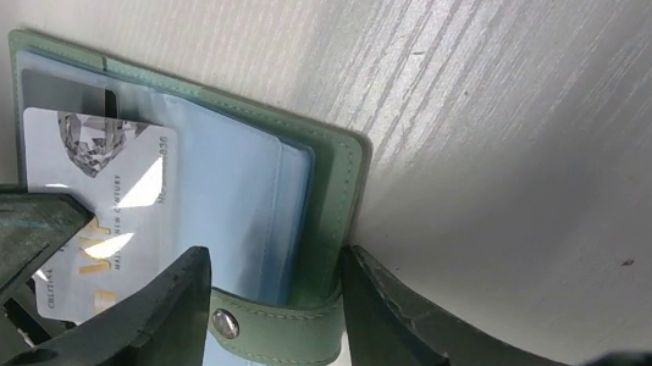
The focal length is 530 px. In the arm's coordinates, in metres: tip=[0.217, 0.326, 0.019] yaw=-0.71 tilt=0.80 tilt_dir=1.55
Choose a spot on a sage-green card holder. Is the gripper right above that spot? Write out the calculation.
Sage-green card holder: pixel (288, 339)
Where the gripper would land: (284, 249)
Offset right in the image ≈ 0.008 m
Offset up in the image ≈ -0.022 m
Image right, in the arm's axes = (cos(yaw), sin(yaw)) = (cos(-0.71), sin(-0.71)) = (0.758, -0.652)
Image up, in the arm's axes = (-sin(yaw), cos(yaw)) = (0.652, 0.758)
Move = offset right × image right + offset up × image up = 0.008 × (0.758, -0.652) + (-0.022) × (0.652, 0.758) = (-0.008, -0.022) m
Goal = tip + move = (0.217, 0.326) + (-0.008, -0.022) = (0.209, 0.304) m
Distance to move = √((-0.008)² + (-0.022)²) = 0.023 m
Lined up (within 0.02 m)? 0.023 ≥ 0.02, so no
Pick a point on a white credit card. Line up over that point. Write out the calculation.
White credit card: pixel (101, 157)
Where the gripper would land: (284, 249)
Offset right in the image ≈ -0.071 m
Offset up in the image ≈ 0.020 m
Image right, in the arm's axes = (cos(yaw), sin(yaw)) = (cos(-0.71), sin(-0.71)) = (0.758, -0.652)
Image up, in the arm's axes = (-sin(yaw), cos(yaw)) = (0.652, 0.758)
Move = offset right × image right + offset up × image up = -0.071 × (0.758, -0.652) + 0.020 × (0.652, 0.758) = (-0.041, 0.061) m
Goal = tip + move = (0.217, 0.326) + (-0.041, 0.061) = (0.176, 0.387) m
Distance to move = √((-0.041)² + 0.061²) = 0.073 m
Lined up already (within 0.02 m)? 0.073 ≥ 0.02, so no
